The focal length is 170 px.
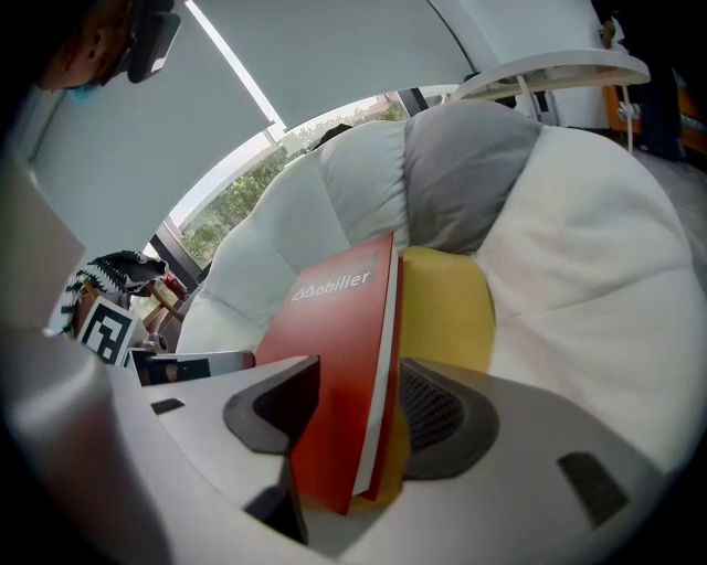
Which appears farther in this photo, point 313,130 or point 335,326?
point 313,130

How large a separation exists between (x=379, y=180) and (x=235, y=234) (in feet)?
1.339

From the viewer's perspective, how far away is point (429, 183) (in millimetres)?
225

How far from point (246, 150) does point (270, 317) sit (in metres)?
0.782

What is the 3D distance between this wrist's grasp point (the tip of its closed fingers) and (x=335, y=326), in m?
0.026

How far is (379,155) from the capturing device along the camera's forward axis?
0.291 m

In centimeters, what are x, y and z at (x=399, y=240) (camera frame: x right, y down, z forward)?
(8.0, -7.3, 32.2)

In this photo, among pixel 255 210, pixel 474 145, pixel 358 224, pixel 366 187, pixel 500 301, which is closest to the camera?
pixel 500 301

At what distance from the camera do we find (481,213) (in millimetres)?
185

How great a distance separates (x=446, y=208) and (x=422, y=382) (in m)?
0.229

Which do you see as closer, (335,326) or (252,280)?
(335,326)

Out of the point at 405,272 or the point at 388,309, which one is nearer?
the point at 388,309

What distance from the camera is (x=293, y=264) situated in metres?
0.383

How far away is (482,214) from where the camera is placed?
0.185 metres

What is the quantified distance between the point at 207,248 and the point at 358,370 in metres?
1.127

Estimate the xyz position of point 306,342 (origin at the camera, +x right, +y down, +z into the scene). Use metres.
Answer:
(-0.043, 0.054, 0.127)

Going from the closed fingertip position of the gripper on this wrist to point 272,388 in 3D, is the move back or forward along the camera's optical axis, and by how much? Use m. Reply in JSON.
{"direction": "back", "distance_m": 0.052}

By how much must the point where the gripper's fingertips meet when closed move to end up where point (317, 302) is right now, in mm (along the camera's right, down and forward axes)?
(-31, -29, 42)

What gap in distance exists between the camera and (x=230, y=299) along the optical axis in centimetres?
34.3

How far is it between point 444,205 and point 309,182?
318 mm

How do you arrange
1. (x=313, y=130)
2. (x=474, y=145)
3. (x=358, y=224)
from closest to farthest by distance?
(x=474, y=145) < (x=358, y=224) < (x=313, y=130)

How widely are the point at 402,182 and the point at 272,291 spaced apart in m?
0.362

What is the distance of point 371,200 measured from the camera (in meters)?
0.312

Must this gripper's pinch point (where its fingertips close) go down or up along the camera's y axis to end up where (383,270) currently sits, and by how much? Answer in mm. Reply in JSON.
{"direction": "up", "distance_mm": 58}

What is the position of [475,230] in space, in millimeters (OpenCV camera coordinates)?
(159, -64, 197)

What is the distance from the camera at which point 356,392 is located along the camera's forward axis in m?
0.099

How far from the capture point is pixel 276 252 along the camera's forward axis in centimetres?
38.9
